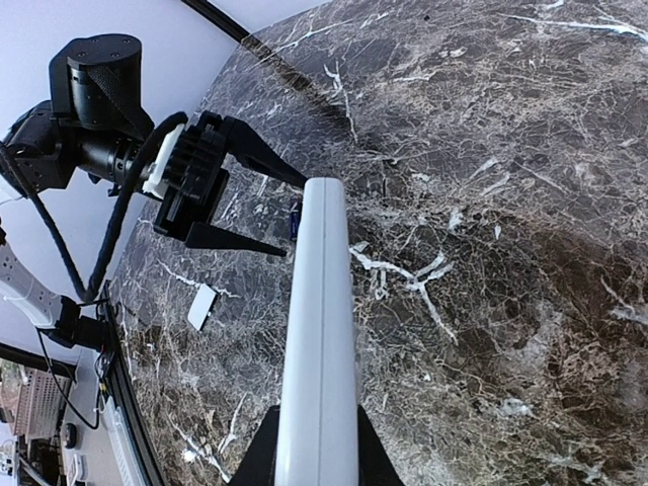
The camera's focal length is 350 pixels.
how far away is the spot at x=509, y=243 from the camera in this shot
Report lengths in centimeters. 18.0
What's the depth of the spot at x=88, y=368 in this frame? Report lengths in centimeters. 66.2
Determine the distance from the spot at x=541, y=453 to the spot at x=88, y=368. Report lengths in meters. 0.859
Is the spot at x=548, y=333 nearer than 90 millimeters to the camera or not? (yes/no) No
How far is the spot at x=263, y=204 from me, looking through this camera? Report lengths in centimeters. 37.2
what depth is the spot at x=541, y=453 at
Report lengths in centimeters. 12.5
